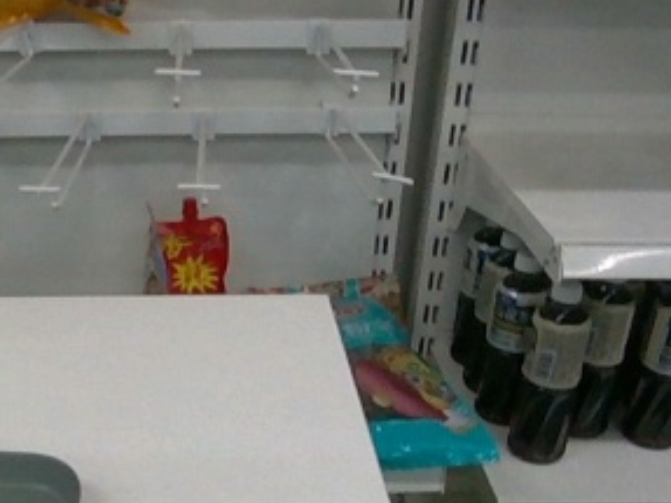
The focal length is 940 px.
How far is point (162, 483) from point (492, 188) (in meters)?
0.628

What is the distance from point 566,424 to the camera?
40.69 inches

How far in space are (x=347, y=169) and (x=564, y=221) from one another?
0.319m

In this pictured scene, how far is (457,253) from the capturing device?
3.959 ft

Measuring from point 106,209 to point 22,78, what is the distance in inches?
7.13

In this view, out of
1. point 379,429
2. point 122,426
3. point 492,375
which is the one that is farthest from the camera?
point 492,375

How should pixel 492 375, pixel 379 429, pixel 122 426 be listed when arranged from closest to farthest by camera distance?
pixel 122 426 < pixel 379 429 < pixel 492 375

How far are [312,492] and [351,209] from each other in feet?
2.267

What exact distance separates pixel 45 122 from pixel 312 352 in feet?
1.838

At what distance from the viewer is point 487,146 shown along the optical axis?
1.109m

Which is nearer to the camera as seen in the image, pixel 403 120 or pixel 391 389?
pixel 391 389

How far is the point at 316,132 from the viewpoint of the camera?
1114 mm

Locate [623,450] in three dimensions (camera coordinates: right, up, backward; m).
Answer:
(0.314, -0.222, -1.074)

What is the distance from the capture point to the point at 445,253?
1.210 meters

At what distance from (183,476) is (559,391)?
0.590m

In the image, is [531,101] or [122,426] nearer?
[122,426]

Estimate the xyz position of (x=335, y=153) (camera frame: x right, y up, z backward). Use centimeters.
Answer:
(-0.3, 11.4, -114.2)

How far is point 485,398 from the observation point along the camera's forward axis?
1.096 m

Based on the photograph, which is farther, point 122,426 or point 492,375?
point 492,375

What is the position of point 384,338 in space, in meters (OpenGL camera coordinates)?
(0.053, -0.098, -1.064)

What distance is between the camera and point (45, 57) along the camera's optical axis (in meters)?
1.034

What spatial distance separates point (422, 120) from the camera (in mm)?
1154

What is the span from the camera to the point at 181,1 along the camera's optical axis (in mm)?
1035
